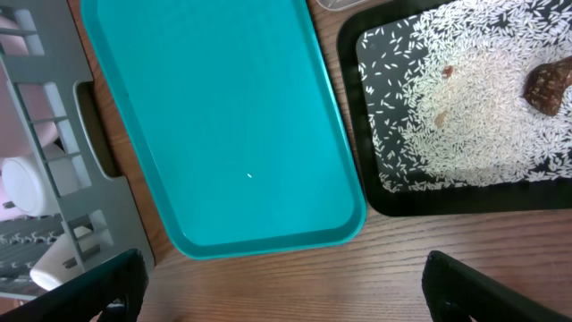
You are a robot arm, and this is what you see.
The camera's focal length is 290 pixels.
whats the distance to the black tray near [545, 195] from the gripper fingers
[inches] Format: JSON
=> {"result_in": 10.8}
Estimate the straight-line distance from the gripper tips to the dish rack near [98, 207]. [inches] Format: JSON
=> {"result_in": 16.9}
